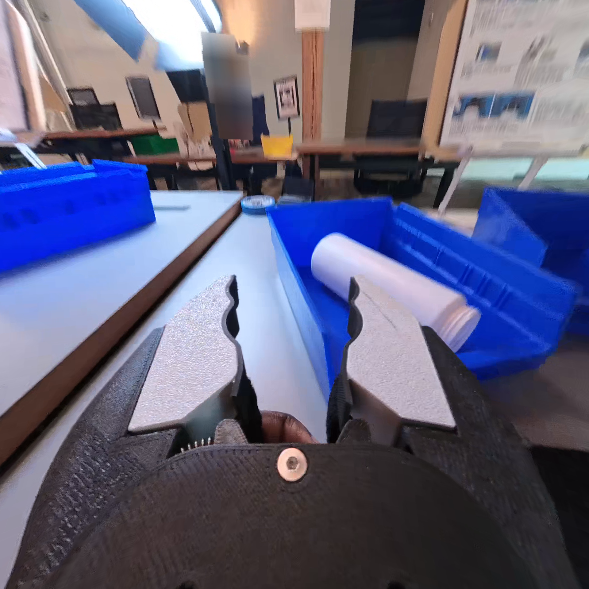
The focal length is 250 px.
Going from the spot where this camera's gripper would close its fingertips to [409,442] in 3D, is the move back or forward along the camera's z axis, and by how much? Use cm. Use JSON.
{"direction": "back", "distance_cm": 8.6}

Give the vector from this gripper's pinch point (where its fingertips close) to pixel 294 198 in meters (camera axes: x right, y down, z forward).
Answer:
(0.001, -0.223, 0.453)

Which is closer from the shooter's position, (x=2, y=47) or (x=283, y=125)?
(x=2, y=47)

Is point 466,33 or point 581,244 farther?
point 581,244

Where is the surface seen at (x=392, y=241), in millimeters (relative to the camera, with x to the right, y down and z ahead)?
(161, -87, 406)

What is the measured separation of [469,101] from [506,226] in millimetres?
265

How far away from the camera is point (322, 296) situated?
361 millimetres

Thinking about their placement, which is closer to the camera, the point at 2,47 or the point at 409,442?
the point at 409,442

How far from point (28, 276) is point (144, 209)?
0.224 meters

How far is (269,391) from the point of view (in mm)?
237

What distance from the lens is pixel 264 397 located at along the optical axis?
0.233 m

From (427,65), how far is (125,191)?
5.614 meters

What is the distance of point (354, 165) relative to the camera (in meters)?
1.672

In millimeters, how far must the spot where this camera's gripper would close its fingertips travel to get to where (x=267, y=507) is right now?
111

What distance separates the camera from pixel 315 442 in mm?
199

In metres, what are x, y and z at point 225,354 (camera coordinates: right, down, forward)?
(-0.022, 0.019, 0.079)

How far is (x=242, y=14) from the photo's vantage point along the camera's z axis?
4.733m

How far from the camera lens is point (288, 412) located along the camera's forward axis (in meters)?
0.220

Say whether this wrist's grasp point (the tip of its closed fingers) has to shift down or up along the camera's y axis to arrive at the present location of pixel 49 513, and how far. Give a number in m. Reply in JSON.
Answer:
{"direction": "down", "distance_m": 0.051}

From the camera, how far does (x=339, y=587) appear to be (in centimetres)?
3.6

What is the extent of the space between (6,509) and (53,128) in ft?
9.004

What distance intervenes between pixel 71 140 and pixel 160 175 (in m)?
0.653

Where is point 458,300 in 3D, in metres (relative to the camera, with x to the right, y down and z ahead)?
(0.152, 0.006, 0.230)

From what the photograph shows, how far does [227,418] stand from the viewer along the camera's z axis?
0.233 ft

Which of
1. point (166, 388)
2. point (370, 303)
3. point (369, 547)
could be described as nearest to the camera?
point (369, 547)

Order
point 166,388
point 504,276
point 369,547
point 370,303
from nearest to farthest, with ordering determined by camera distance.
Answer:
point 369,547, point 166,388, point 370,303, point 504,276

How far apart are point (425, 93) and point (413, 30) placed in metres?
1.854
